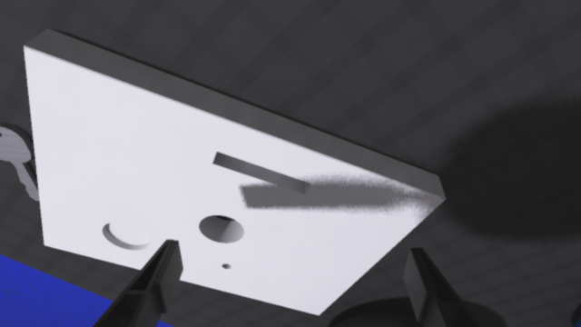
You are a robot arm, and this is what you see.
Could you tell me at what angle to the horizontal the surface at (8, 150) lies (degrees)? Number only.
0

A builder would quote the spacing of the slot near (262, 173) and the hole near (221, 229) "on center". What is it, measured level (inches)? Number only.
1.9

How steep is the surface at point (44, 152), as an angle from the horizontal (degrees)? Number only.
0

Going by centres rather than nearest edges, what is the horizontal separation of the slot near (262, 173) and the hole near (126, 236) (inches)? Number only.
3.7

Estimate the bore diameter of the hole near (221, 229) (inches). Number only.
0.9

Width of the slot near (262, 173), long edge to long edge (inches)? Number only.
0.3

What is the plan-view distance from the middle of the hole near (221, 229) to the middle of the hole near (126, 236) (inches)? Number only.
2.2

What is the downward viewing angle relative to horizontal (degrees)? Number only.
47

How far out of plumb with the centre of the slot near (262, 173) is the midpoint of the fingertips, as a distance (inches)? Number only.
0.7

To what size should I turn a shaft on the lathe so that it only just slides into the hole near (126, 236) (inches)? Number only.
1.0

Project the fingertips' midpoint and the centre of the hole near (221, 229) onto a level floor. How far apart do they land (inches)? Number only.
2.0

